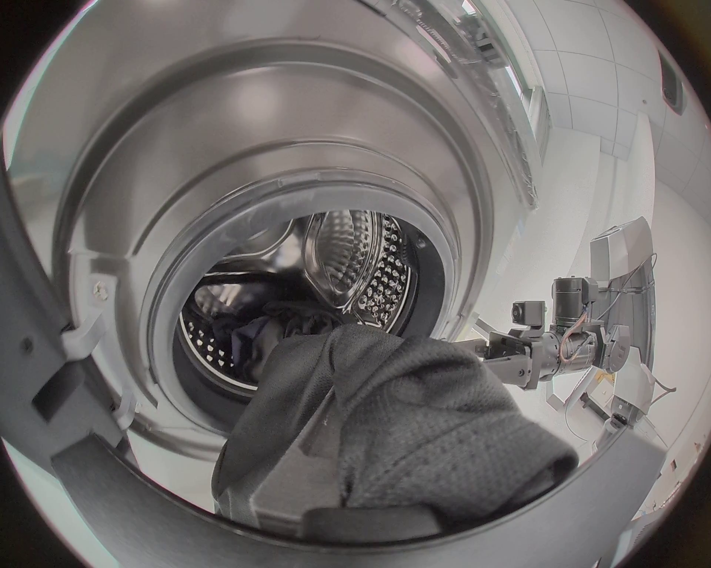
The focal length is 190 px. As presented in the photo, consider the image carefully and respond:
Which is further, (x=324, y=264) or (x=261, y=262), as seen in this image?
(x=324, y=264)

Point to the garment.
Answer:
[415, 429]

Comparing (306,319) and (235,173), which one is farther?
(306,319)

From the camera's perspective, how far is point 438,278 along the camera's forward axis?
0.21 meters

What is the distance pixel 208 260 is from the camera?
81 mm

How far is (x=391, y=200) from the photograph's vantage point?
11.6 cm

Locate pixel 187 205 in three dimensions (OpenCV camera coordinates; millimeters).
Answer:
(-78, -36, 68)

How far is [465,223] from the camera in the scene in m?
0.17

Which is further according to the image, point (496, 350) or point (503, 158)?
point (496, 350)

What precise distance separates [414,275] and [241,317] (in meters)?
0.39

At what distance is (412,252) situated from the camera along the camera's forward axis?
22.7 centimetres

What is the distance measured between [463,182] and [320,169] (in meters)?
0.13

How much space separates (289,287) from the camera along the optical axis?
416mm

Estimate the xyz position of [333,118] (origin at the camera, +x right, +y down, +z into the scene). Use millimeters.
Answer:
(-11, -86, 80)

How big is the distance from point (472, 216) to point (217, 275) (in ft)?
1.45

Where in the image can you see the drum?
(356,259)

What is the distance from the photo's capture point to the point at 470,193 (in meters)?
0.15

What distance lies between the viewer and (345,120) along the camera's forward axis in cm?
8.4
